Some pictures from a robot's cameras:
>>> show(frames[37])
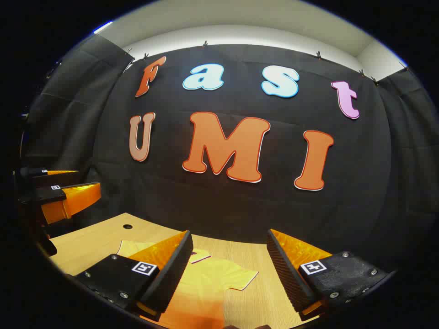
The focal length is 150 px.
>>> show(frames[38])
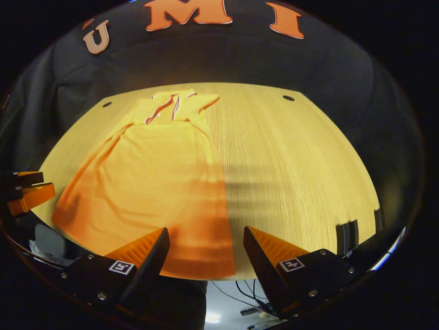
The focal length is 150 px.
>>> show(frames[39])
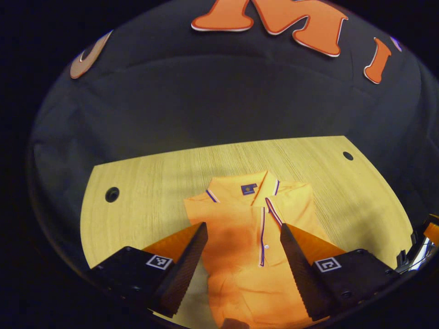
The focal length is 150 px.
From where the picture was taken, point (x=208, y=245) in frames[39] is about 0.256 m away.
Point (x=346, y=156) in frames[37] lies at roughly 0.499 m from the camera.
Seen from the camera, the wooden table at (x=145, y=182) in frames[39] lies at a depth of 0.386 m.
